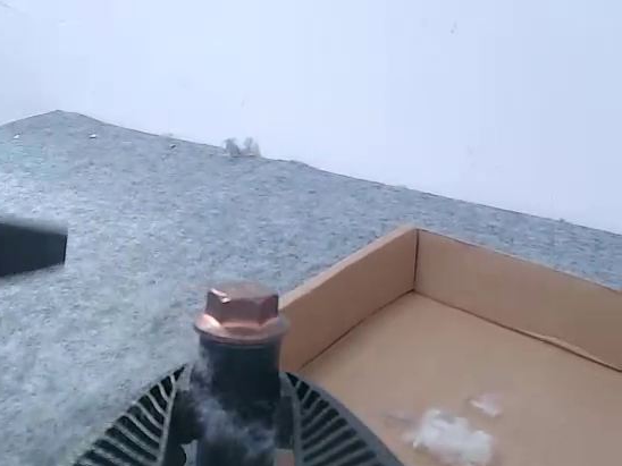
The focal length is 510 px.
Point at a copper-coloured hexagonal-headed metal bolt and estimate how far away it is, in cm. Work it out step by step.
Pixel: (242, 314)
Opposite edges: (203, 312), (279, 312)
Apparent size = 279 - 203 = 76 px
Physical size: about 1.6 cm
Depth = focal length * physical size / apparent size = 510 * 1.6 / 76 = 10.7 cm
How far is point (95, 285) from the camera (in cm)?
30.0
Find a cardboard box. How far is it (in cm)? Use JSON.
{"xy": [426, 320], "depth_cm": 26.4}
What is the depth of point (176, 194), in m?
0.411
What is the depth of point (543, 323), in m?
0.248
